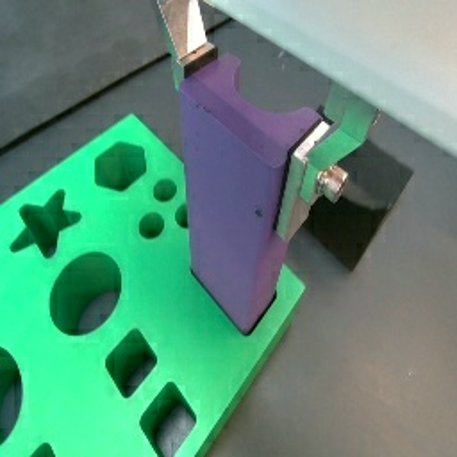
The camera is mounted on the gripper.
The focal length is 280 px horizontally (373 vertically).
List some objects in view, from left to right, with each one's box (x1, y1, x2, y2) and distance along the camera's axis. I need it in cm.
- green shape sorting board: [0, 116, 303, 457]; 19.9 cm
- black square plate: [303, 141, 414, 270]; 27.0 cm

